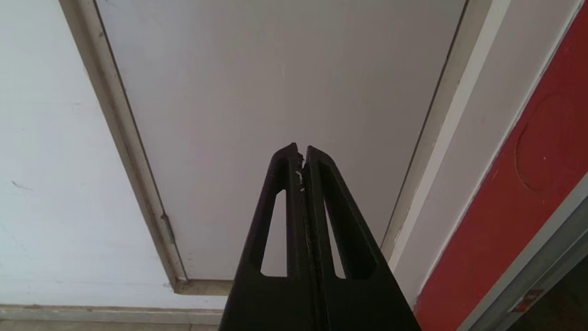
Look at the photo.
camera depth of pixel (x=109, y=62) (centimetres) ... 57.5
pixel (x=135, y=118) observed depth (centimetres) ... 64.8
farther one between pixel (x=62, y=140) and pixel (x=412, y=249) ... pixel (x=412, y=249)
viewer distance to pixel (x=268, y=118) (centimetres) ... 65.4
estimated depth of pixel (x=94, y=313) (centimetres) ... 106.4
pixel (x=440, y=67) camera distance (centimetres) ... 60.0
